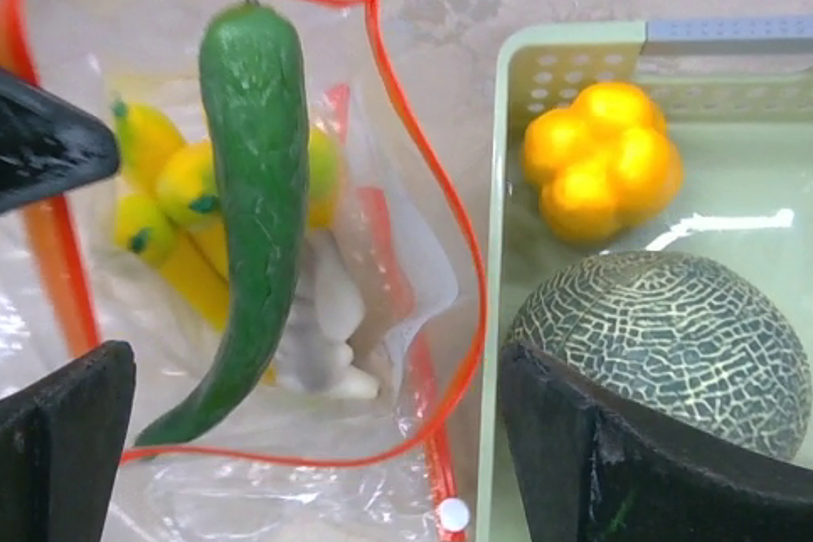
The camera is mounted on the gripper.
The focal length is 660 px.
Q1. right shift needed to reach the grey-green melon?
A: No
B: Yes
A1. B

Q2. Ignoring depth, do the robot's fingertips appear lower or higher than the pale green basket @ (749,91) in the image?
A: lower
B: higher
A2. A

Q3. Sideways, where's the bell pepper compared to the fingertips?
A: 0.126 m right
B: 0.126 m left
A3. A

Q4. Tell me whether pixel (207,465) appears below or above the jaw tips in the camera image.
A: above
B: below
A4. B

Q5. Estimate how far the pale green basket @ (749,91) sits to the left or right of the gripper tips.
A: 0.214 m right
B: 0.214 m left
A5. A

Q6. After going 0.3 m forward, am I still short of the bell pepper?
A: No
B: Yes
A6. A

